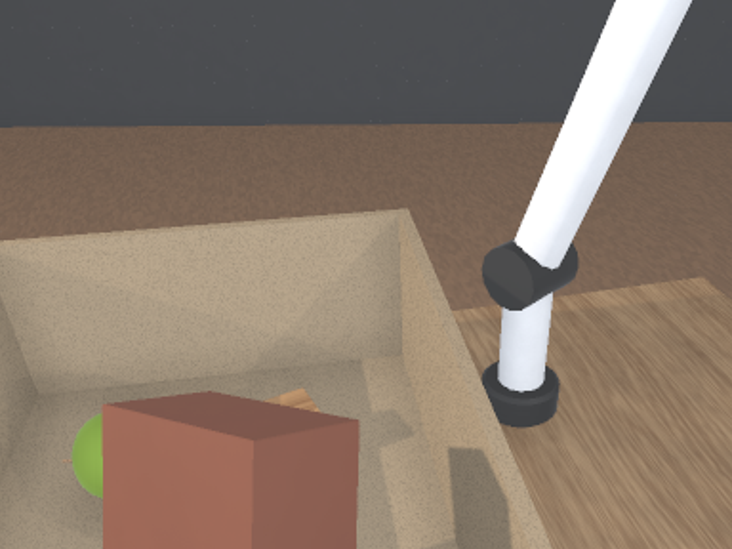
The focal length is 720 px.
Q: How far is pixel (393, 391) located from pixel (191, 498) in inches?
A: 14
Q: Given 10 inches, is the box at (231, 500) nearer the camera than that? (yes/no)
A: No.
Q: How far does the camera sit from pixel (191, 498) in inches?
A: 15
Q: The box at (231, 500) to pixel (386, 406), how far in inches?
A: 14
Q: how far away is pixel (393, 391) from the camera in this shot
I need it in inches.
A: 29
